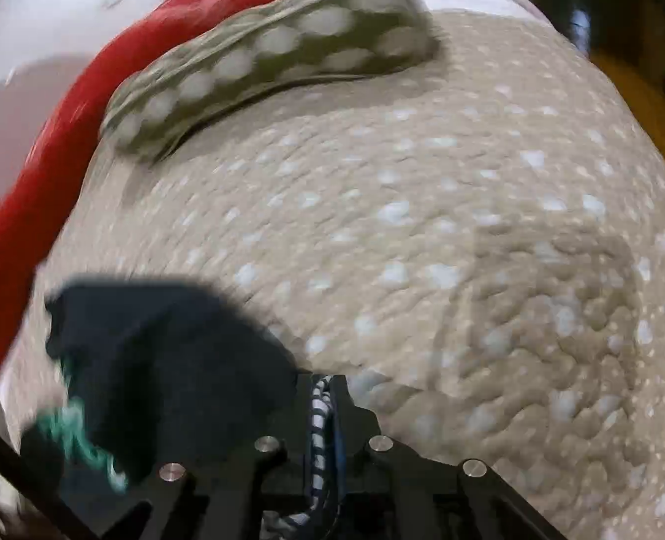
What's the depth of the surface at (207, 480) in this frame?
~56mm.

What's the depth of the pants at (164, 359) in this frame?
~141mm.

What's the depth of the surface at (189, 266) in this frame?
~199mm.

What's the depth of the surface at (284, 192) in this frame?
~199mm.

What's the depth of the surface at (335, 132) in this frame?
~215mm.

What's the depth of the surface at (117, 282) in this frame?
~204mm.

